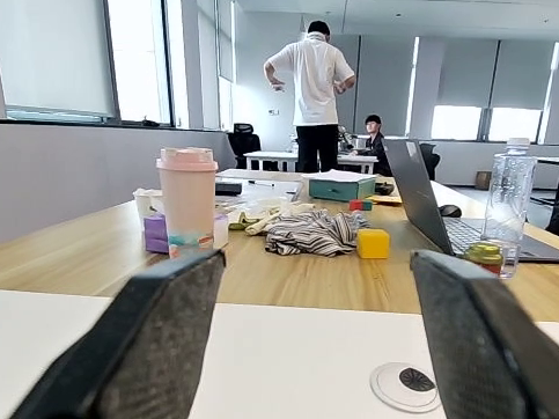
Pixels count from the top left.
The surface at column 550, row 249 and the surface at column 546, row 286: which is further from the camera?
That would be the surface at column 550, row 249.
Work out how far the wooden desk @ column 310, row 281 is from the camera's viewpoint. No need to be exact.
Roughly 501 mm from the viewpoint.
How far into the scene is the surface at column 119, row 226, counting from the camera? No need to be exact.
I'd say 748 mm.
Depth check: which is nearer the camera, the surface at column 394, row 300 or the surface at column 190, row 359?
Pretty sure it's the surface at column 190, row 359.
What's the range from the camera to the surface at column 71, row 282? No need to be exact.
I'd estimate 485 mm.
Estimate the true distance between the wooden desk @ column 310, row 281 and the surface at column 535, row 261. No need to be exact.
approx 429 mm
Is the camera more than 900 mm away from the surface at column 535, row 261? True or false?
False
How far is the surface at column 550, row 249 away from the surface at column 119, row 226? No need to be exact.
It's about 866 mm.
